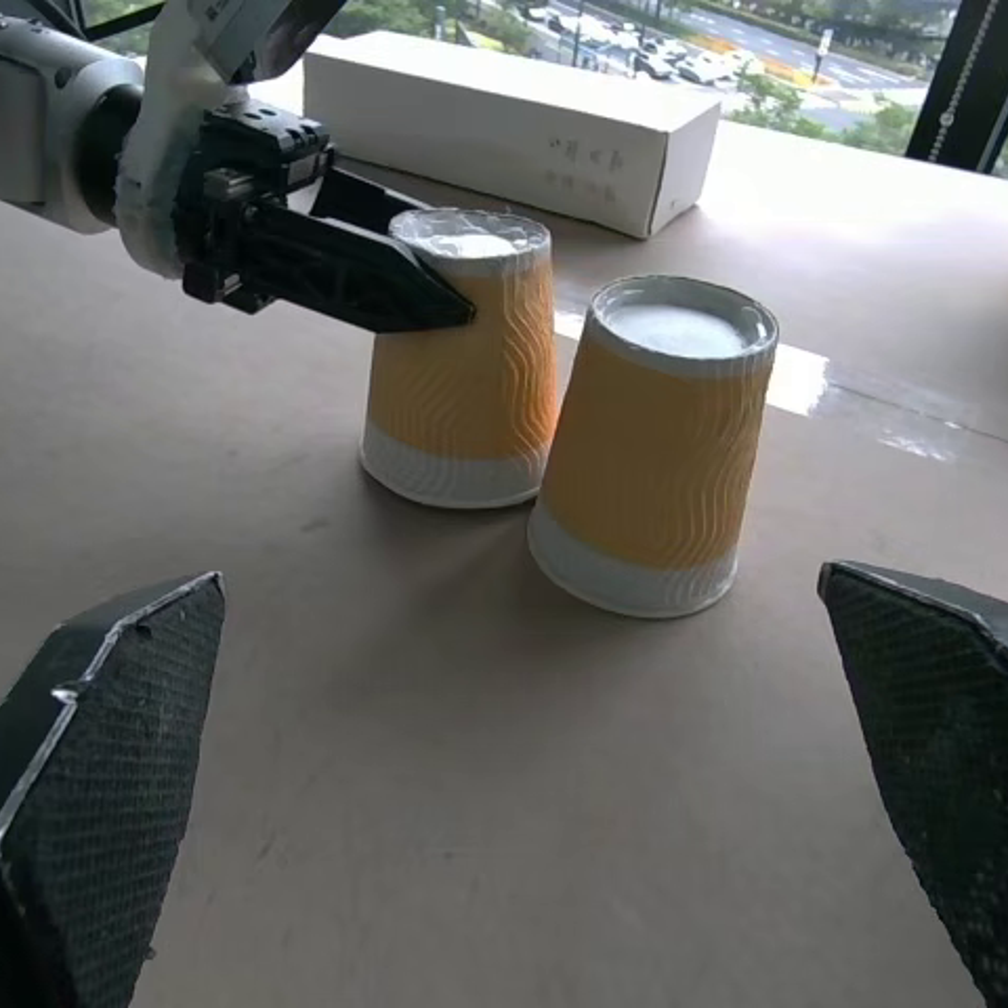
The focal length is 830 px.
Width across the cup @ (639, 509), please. Side to side, the width of the cup @ (639, 509) is about 2.3 inches.
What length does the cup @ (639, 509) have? Along its longest axis, the cup @ (639, 509) measures 4.1 inches.
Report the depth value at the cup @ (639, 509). Relative to the camera, the cup @ (639, 509) sits at a depth of 9.7 inches.
